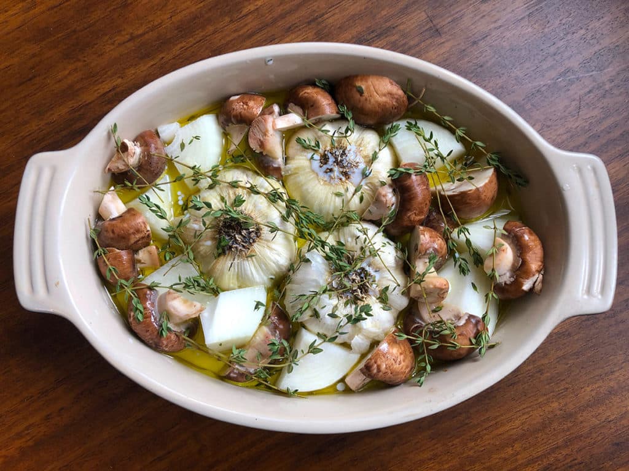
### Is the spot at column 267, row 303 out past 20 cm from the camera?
yes

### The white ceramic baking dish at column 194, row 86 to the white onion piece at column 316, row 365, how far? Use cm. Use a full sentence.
The 3D distance between the white ceramic baking dish at column 194, row 86 and the white onion piece at column 316, row 365 comes to 16.7 cm.

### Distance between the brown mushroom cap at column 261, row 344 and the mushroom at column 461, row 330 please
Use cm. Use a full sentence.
The actual distance between the brown mushroom cap at column 261, row 344 and the mushroom at column 461, row 330 is close to 10.8 cm.

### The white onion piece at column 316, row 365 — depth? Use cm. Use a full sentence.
The depth of the white onion piece at column 316, row 365 is 40.0 cm.

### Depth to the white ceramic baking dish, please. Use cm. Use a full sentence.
The white ceramic baking dish appears at a camera distance of 39.5 cm.

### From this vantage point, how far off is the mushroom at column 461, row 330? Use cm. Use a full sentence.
Along the camera's viewing axis, the mushroom at column 461, row 330 is 39.1 cm out.

